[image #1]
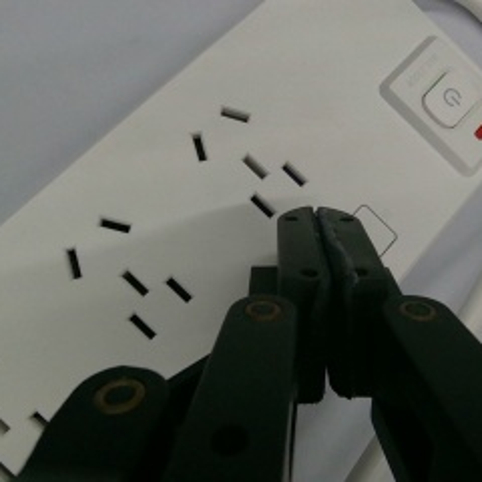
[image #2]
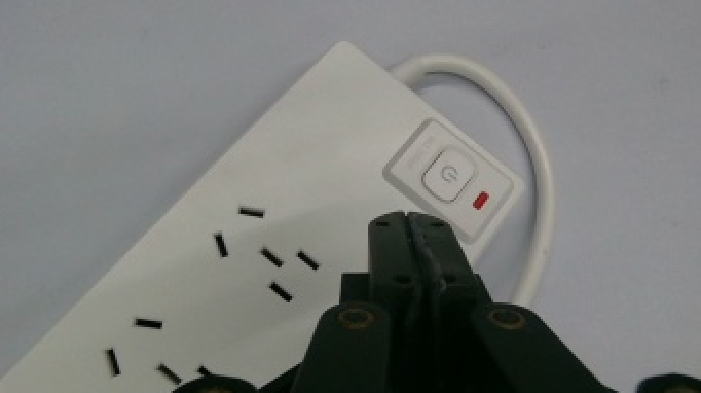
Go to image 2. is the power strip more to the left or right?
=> Left
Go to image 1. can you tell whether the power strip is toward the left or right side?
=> Right
